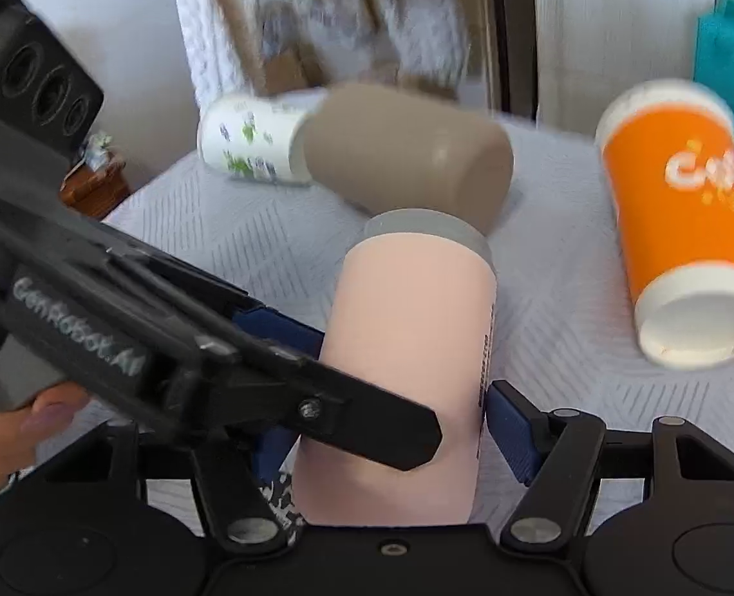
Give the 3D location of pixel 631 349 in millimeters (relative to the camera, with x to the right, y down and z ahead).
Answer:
(121, 24, 195)

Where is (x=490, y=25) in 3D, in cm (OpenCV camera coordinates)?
(28.2, -63.5, 96.4)

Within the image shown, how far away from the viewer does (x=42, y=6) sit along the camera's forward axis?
0.87m

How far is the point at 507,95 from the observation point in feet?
2.38

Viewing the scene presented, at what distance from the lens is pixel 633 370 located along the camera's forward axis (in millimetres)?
188

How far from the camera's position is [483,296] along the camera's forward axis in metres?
0.15

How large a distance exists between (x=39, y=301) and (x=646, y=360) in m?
0.22

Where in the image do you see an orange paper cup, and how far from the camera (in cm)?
(683, 228), 16.4 cm

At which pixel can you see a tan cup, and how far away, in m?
[413,158], 0.228 m

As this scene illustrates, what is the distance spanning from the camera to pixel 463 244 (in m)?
0.15

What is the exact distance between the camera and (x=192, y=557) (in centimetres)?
5.0

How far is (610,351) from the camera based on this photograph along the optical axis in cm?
19.7

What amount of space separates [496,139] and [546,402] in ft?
0.42

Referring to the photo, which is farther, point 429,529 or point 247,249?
point 247,249

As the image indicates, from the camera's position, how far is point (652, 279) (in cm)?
17.0

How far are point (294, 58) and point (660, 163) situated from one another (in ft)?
4.62

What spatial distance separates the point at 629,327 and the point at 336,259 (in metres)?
0.16

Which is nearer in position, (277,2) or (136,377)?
(136,377)

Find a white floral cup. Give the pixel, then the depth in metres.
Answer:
[248, 141], 0.312 metres

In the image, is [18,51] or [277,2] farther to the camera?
[277,2]
